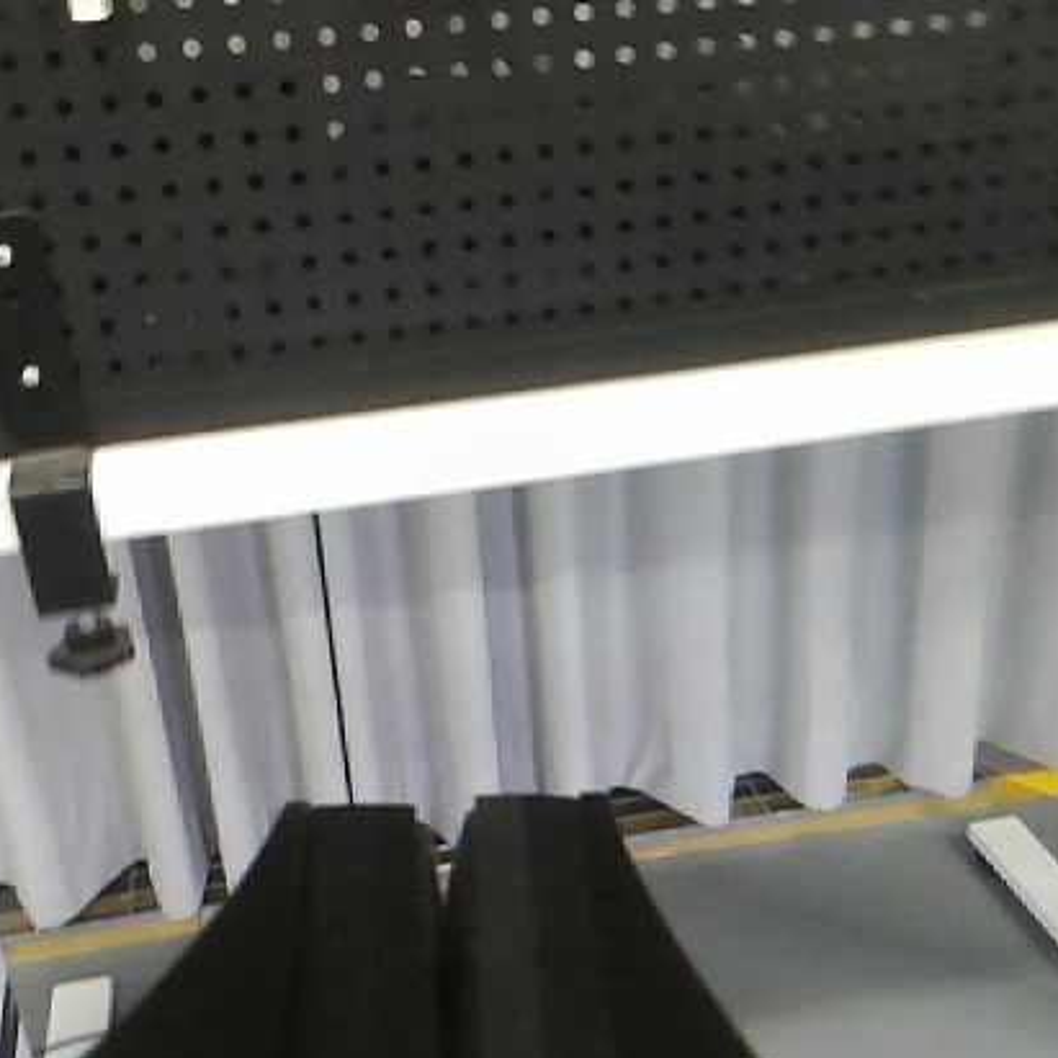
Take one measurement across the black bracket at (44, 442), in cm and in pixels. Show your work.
Real size ~ 2.9 cm
Edge pixels: (17, 449), (89, 433)
Apparent size = sqrt((89 - 17)**2 + (449 - 433)**2) = 74 px
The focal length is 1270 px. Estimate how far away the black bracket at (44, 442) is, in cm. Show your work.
Depth = focal length * real size / apparent size = 1270 * 2.9 / 74 = 49.8 cm
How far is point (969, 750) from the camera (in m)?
1.55
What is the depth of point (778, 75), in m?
0.50
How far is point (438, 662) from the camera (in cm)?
138.7
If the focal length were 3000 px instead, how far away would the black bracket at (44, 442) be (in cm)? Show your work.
Depth = focal length * real size / apparent size = 3000 * 2.9 / 74 = 117.6 cm
